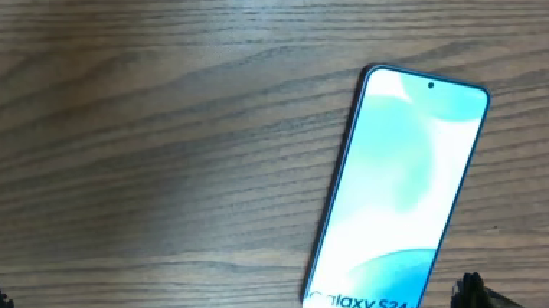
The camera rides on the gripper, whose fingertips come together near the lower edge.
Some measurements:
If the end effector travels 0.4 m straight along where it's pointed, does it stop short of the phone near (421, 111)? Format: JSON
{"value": false}

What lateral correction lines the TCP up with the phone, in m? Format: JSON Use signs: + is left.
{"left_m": -0.105}

